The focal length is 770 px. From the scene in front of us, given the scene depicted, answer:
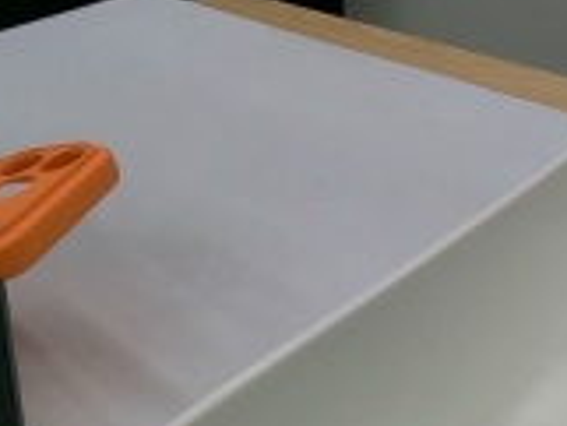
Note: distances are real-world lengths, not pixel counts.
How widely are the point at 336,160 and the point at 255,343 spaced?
15.7cm

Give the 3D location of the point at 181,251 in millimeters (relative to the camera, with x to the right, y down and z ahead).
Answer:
(-48, 19, 366)

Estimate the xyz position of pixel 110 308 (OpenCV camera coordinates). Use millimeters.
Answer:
(-74, 41, 333)

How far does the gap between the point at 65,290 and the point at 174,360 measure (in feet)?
0.247

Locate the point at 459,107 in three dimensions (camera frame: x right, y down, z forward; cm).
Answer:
(11.1, -6.6, 48.0)

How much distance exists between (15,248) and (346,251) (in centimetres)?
16.6

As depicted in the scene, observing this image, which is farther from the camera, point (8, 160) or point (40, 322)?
point (40, 322)

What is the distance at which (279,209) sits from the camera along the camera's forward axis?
392mm

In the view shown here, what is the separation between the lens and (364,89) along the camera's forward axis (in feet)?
1.685

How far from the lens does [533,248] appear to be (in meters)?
0.224

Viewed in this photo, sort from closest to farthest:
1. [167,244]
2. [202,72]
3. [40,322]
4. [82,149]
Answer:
[82,149] < [40,322] < [167,244] < [202,72]

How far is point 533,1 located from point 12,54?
4.012 feet

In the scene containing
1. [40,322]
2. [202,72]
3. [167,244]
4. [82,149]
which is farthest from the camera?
[202,72]

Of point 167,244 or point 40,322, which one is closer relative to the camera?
point 40,322

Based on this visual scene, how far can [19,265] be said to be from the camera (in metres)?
0.231

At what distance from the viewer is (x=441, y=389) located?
0.694 ft

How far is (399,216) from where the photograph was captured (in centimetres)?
37.7

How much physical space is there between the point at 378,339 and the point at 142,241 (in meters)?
0.217

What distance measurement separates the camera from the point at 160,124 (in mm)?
491

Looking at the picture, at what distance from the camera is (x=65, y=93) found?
54.9 centimetres

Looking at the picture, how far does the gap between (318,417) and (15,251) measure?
11.0cm

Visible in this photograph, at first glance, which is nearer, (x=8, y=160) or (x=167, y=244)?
(x=8, y=160)

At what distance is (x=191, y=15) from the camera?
0.682 metres
